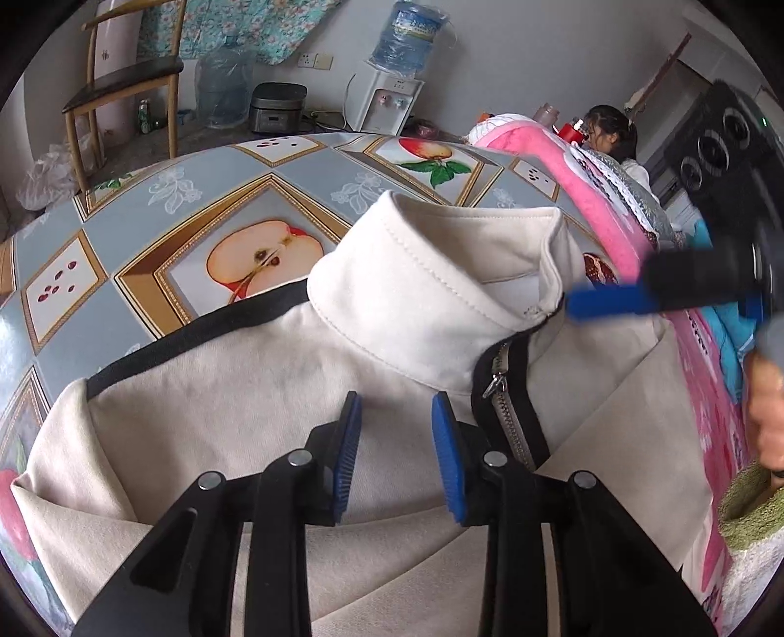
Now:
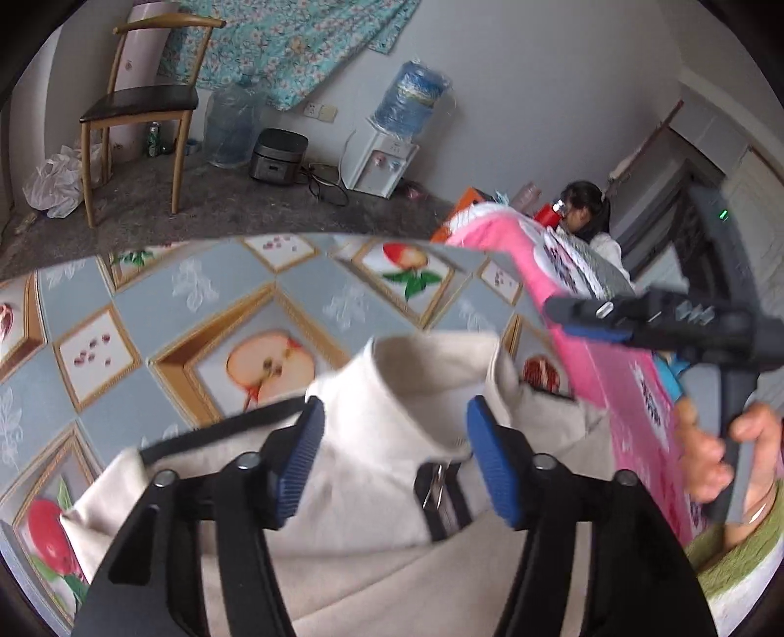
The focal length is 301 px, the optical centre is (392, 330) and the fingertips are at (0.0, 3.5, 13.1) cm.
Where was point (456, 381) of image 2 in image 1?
[504, 269]
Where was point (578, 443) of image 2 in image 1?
[651, 352]
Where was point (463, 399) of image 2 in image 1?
[512, 291]
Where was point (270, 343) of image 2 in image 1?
[264, 231]
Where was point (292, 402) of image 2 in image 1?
[289, 289]
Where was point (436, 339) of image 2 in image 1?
[478, 213]
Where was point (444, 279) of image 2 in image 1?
[473, 170]
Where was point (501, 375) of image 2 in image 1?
[565, 252]
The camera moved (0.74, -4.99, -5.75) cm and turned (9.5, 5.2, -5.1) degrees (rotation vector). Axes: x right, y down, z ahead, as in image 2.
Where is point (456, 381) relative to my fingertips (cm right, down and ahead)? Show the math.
Same point in image 1: (504, 269)
Lens distortion: too large to triangulate
Estimated depth ≈ 26.2 cm
Right of the camera ≈ 5.7 cm
Down from the camera ≈ 4.6 cm
From the fingertips = (right, down, depth) − fingertips = (5.7, 4.6, 26.2) − (0.0, 3.5, 13.1) = (5.7, 1.1, 13.1) cm
If I closed now, would that point be between the fingertips? no
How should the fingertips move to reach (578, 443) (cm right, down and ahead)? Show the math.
Same point in image 1: (651, 352)
Lens distortion: too large to triangulate
Estimated depth ≈ 26.5 cm
Right of the camera ≈ 20.3 cm
Down from the camera ≈ 12.3 cm
From the fingertips = (right, down, depth) − fingertips = (20.3, 12.3, 26.5) − (0.0, 3.5, 13.1) = (20.3, 8.8, 13.4) cm
If I closed now, would that point be between the fingertips? no
